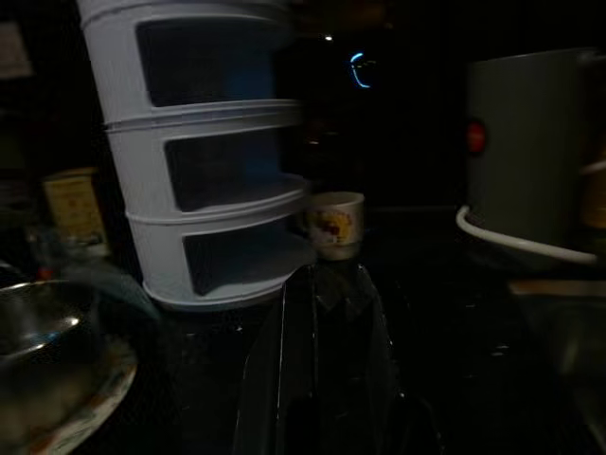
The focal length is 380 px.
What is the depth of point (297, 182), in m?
0.505
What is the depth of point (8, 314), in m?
0.342
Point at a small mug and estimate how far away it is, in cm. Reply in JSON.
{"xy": [333, 223], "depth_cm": 51.9}
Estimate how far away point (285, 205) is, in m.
0.437
